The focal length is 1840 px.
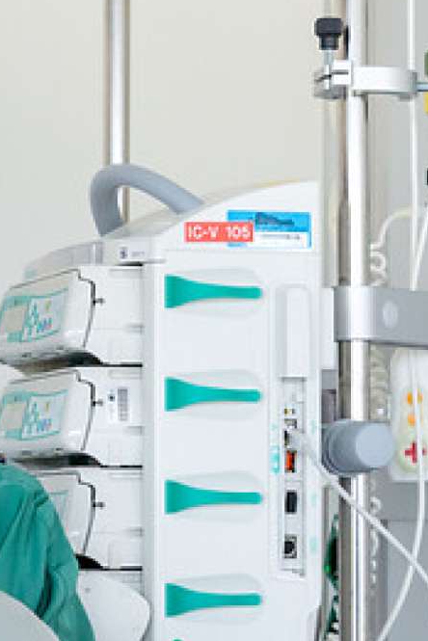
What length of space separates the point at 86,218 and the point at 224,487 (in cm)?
215

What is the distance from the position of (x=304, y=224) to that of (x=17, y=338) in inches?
16.9

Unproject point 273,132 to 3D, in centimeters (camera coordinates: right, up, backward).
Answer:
(14, 46, -455)

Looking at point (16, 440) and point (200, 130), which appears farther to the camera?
point (200, 130)

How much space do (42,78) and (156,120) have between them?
293 mm

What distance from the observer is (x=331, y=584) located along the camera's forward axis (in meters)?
2.76

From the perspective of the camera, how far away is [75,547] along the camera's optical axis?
2.28 meters

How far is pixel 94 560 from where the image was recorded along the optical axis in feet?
7.48

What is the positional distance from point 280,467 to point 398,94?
50cm

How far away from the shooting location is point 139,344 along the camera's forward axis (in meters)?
2.31

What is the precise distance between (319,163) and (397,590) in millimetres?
2057

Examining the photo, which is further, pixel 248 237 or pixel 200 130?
pixel 200 130

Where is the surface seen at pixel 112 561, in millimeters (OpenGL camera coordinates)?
(-127, -301, -2280)

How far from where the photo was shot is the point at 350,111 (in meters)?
2.39

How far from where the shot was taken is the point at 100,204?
2610 mm

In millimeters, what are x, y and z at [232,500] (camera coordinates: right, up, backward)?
(24, -223, -2271)

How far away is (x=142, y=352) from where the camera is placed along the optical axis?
2.31m

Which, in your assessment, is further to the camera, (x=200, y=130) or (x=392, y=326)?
(x=200, y=130)

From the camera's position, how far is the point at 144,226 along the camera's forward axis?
95.3 inches

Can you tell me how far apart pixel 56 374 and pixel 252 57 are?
2.32m

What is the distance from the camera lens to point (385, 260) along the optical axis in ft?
9.07
